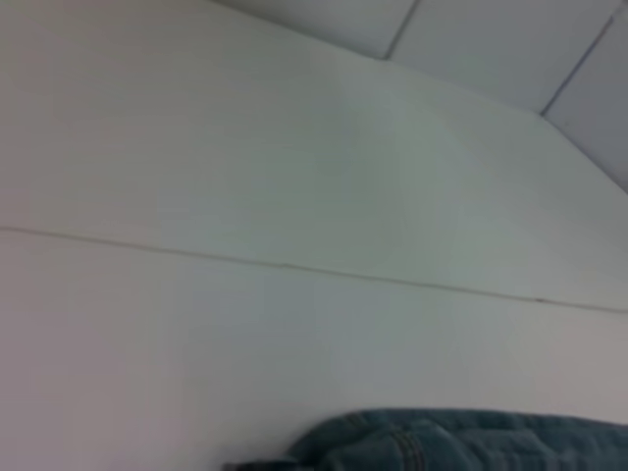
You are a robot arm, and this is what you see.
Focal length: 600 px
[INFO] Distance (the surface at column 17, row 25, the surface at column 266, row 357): 40.9 cm
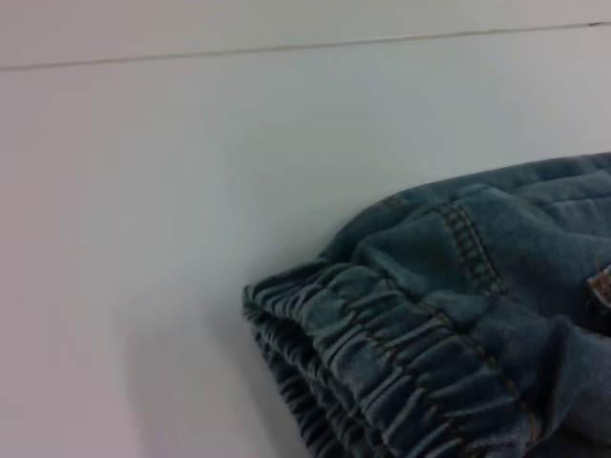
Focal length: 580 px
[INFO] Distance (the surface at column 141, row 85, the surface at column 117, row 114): 2.7 cm
